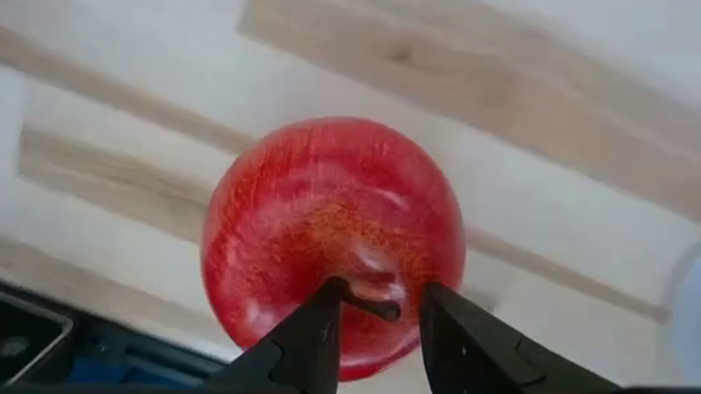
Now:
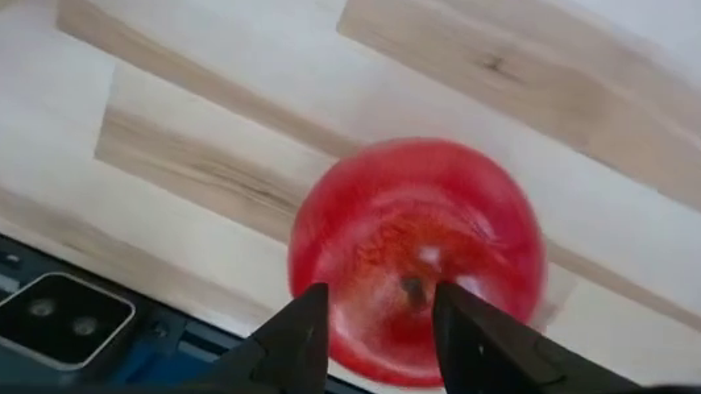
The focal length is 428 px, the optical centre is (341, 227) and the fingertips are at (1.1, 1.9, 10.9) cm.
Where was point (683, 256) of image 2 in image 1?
[622, 241]
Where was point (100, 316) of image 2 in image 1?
[31, 336]
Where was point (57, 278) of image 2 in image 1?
out of view
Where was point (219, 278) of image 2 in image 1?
[156, 290]
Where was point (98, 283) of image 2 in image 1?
[36, 302]
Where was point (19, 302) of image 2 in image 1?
out of view
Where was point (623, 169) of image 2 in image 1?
[549, 154]
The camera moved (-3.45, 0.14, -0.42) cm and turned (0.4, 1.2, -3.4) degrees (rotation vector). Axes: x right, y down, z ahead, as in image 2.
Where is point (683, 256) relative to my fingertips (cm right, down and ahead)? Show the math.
Match in image 1: (622, 241)
Lens distortion: small
Corrected for the turn = (622, 241) rotated by (-0.4, -1.2, 3.4) degrees = (608, 260)
Parallax in x = 608 − 683 = -75 px
Pixels from centre = 608 − 341 = 267 px
Depth = (focal length × move right − pixels from centre × move ahead) ÷ parallax = (428 × (-3.45) − 267 × (-0.42)) ÷ (-75) = (-1476.6 − (-112.14)) ÷ (-75) = -1364.46 ÷ (-75) = 18.2 cm
Right of the camera ≈ 14.7 cm
Down from the camera ≈ 1.2 cm
Offset = (right, down, depth) − fingertips = (14.7, 1.2, 18.2) − (1.1, 1.9, 10.9) = (13.6, -0.7, 7.3) cm
Would the fingertips close on that exact spot? no
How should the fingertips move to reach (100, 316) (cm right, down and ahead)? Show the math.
Match in image 1: (31, 336)
Lens distortion: small
Corrected for the turn = (31, 336) rotated by (-0.4, -1.2, 3.4) degrees = (10, 322)
Parallax in x = 10 − 100 = -90 px
Pixels from centre = 10 − 341 = -331 px
Depth = (focal length × move right − pixels from centre × move ahead) ÷ parallax = (428 × (-3.45) − (-331) × (-0.42)) ÷ (-90) = (-1476.6 − 139.02) ÷ (-90) = -1615.62 ÷ (-90) = 18.0 cm
Right of the camera = (x − centre x) × depth ÷ focal length = (100 − 341) × 18.0 ÷ 428 = -10.1 cm
Down from the camera = (y − centre y) × depth ÷ focal length = (316 − 227) × 18.0 ÷ 428 = 3.7 cm
Offset = (right, down, depth) − fingertips = (-10.1, 3.7, 18.0) − (1.1, 1.9, 10.9) = (-11.2, 1.8, 7.1) cm
Would the fingertips close on that exact spot? no
